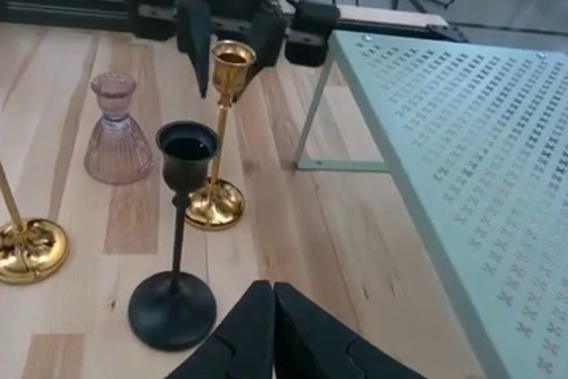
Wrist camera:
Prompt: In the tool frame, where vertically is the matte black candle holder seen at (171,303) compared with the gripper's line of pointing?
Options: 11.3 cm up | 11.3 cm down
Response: 11.3 cm down

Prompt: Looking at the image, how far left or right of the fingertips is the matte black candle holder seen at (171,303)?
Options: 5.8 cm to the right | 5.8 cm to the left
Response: 5.8 cm to the left

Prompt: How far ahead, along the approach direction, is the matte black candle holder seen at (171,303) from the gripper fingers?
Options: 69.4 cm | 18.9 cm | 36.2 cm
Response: 18.9 cm

